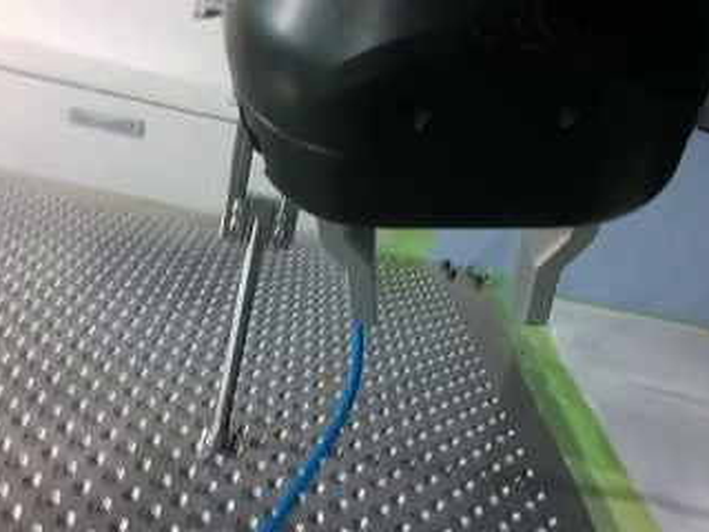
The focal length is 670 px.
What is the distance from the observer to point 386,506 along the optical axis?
1.045ft

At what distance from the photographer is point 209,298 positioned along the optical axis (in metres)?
0.503

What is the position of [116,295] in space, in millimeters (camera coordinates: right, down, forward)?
(-162, 21, 471)

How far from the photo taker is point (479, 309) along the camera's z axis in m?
0.615

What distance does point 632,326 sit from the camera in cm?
69.2

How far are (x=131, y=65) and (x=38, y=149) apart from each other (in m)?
0.289

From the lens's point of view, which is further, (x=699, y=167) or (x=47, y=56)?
(x=47, y=56)

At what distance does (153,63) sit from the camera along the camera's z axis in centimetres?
134.0

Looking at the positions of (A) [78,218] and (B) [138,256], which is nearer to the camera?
(B) [138,256]

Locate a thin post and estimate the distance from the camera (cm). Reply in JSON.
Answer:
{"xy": [240, 333], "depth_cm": 32.2}

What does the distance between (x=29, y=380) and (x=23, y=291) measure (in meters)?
0.111

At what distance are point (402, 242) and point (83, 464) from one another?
1.611 ft

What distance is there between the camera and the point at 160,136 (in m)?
1.137

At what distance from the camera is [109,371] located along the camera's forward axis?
1.243 ft

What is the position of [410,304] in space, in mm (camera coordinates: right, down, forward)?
(49, 34, 586)

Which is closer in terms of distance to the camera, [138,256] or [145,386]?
[145,386]

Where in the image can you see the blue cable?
(329,440)

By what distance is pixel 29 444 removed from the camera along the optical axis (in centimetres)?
30.8

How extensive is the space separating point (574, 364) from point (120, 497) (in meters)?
0.380
